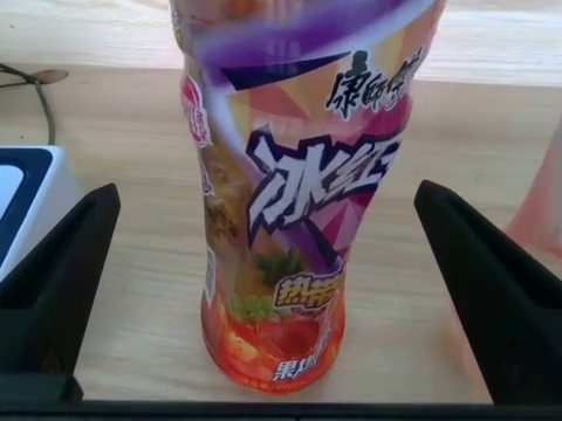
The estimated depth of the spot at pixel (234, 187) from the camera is 94 mm.
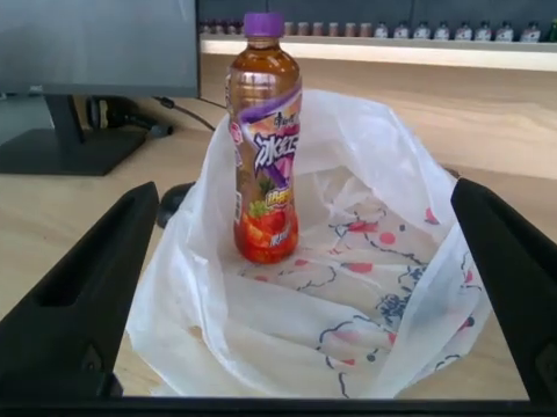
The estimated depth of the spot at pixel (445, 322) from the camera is 292 mm.
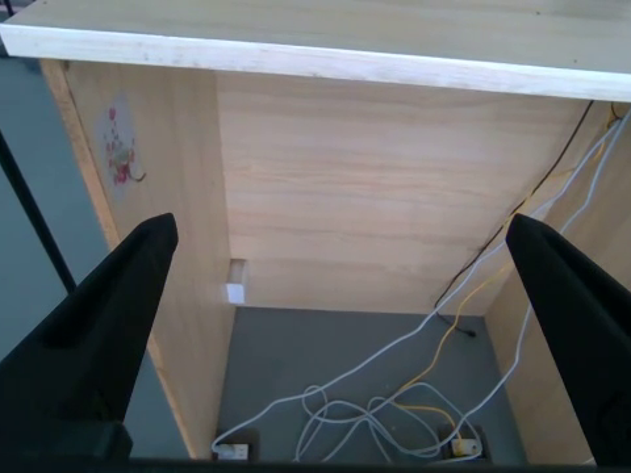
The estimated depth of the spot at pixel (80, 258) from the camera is 1262 mm.
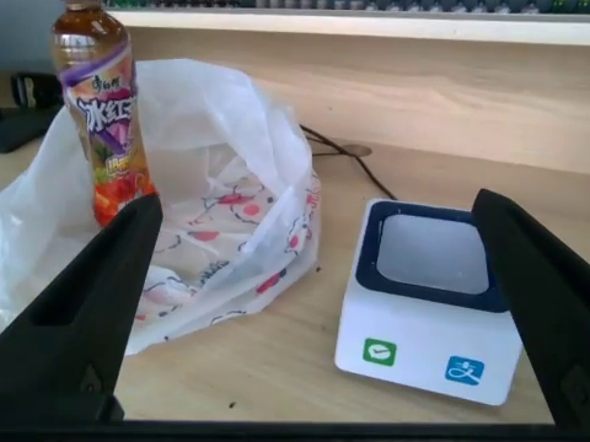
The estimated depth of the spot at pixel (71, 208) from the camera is 396 mm.
